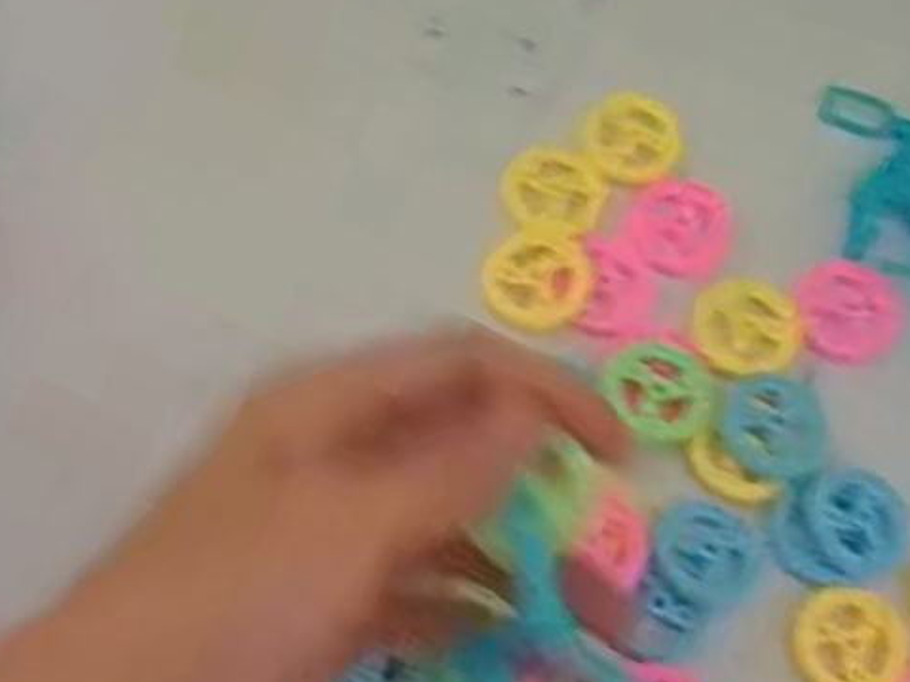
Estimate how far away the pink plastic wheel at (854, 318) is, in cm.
37.6
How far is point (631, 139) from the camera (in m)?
0.390
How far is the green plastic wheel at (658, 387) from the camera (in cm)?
36.0
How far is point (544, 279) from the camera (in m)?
0.368
